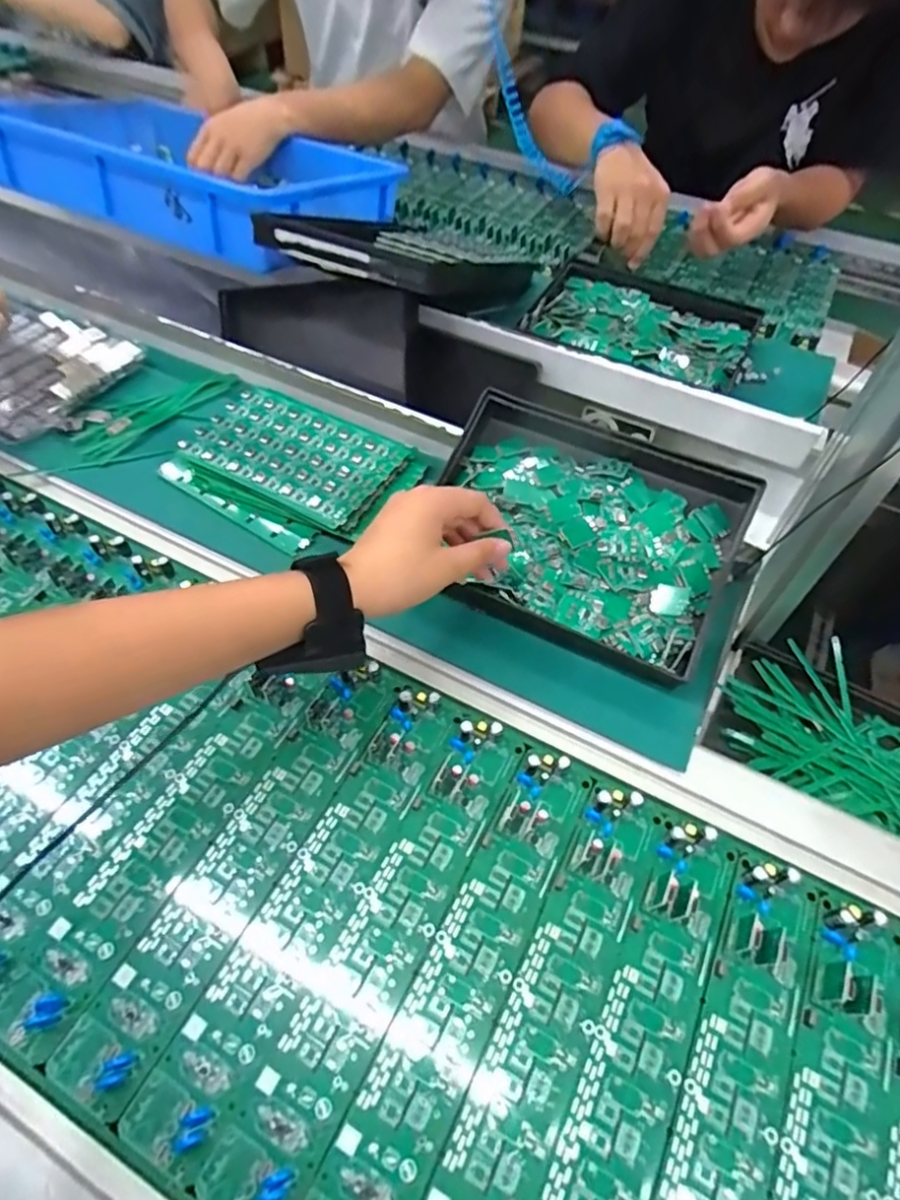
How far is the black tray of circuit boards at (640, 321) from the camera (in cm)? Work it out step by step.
Endpoints: (537, 302), (747, 360)
True size: about 23.3 cm
Size in pixels = sqrt((747 - 537)^2 + (360 - 302)^2) = 218 px
Focal length: about 640 px
Depth = focal length * true size / size in pixels = 640 * 23.3 / 218 = 68.4 cm
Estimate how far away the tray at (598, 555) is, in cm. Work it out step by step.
Endpoints: (439, 480), (728, 582)
True size: about 23.0 cm
Size in pixels = sqrt((728 - 439)^2 + (582 - 480)^2) = 306 px
Depth = focal length * true size / size in pixels = 640 * 23.0 / 306 = 48.1 cm
